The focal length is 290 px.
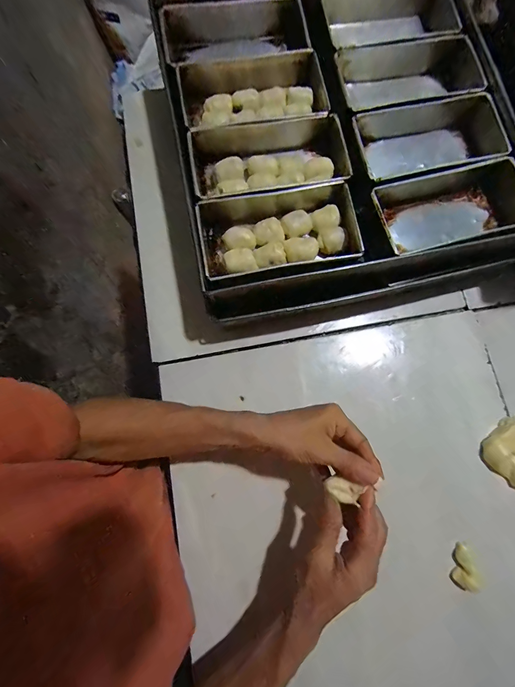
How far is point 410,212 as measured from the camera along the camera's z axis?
0.414 m

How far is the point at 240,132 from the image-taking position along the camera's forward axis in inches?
16.30

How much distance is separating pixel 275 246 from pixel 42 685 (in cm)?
51.2

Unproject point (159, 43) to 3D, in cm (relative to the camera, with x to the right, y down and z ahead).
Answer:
(-13.2, -41.1, 42.8)

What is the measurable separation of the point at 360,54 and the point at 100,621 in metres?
0.792

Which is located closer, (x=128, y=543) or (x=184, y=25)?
(x=128, y=543)

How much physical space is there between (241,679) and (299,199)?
0.551 meters

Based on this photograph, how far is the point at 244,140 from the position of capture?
0.429m

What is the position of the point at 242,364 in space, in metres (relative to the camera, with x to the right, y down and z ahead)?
(-0.020, 0.035, 0.447)

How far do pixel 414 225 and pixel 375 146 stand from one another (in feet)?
0.479

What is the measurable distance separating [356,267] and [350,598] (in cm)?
34.9

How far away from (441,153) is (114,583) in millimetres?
743

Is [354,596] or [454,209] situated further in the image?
[454,209]

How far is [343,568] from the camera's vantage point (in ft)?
0.866

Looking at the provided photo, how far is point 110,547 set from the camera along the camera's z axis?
350mm

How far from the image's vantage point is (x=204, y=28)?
467 millimetres

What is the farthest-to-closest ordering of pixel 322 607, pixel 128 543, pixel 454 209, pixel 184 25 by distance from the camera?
pixel 184 25
pixel 454 209
pixel 128 543
pixel 322 607

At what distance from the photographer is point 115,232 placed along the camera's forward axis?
1.395ft

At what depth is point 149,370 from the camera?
448 millimetres

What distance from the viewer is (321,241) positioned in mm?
395

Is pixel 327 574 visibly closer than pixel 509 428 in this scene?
Yes

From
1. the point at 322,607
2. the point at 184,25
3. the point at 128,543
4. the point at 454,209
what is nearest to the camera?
the point at 322,607

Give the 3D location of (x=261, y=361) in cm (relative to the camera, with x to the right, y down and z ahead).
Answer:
(0.8, 3.0, 44.8)
